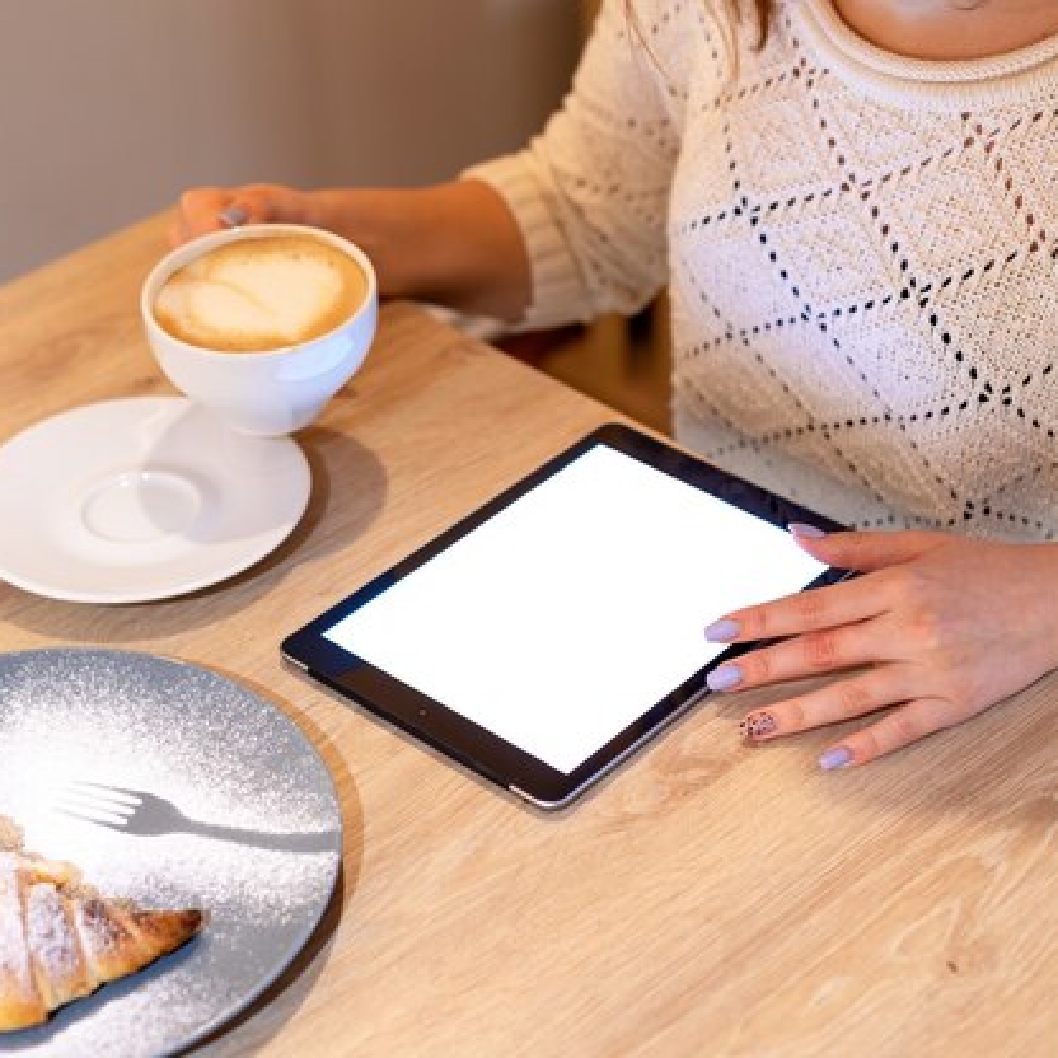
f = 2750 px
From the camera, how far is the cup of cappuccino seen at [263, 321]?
Its depth is about 122.7 cm.
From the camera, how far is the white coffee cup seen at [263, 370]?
Its depth is about 119.9 cm.
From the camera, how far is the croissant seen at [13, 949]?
Its depth is about 101.1 cm.
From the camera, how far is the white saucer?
Its depth is about 125.4 cm.
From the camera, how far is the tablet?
Its depth is about 117.1 cm.
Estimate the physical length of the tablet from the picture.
About 21.1 cm.
